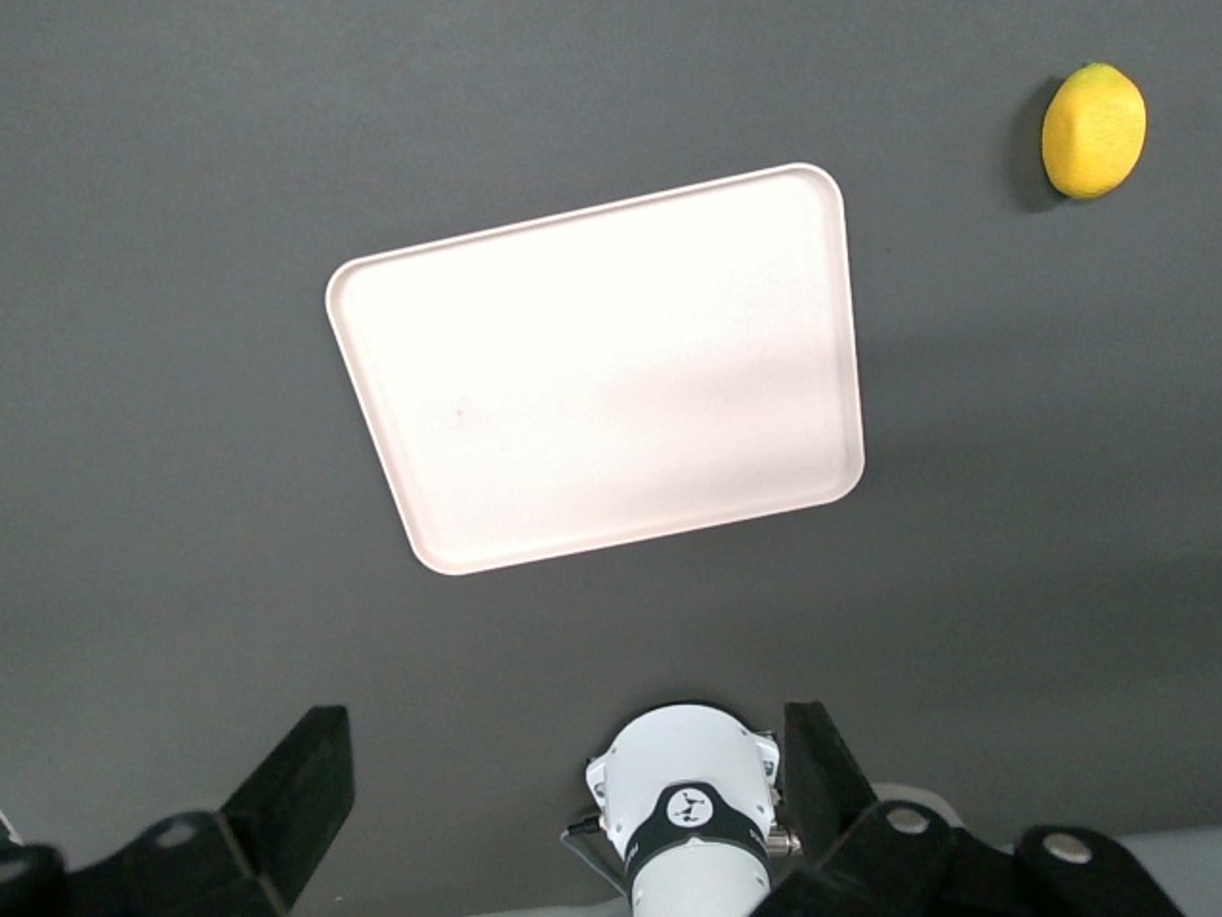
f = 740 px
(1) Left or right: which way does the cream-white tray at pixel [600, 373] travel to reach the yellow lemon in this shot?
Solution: right
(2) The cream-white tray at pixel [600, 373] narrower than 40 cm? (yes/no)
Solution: yes
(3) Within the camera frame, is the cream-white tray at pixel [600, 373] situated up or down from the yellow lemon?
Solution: down
